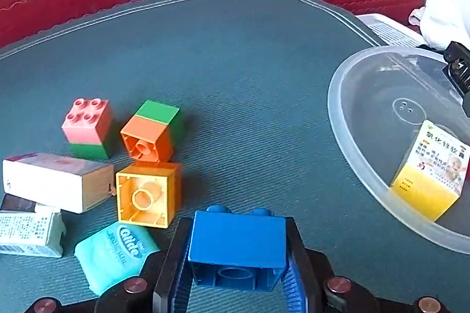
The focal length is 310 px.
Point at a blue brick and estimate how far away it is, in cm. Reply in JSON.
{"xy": [234, 250], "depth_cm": 9.3}
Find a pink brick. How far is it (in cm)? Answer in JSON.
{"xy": [89, 117], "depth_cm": 21.9}
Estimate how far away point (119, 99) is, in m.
0.30
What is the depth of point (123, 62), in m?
0.34
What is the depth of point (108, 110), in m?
0.23
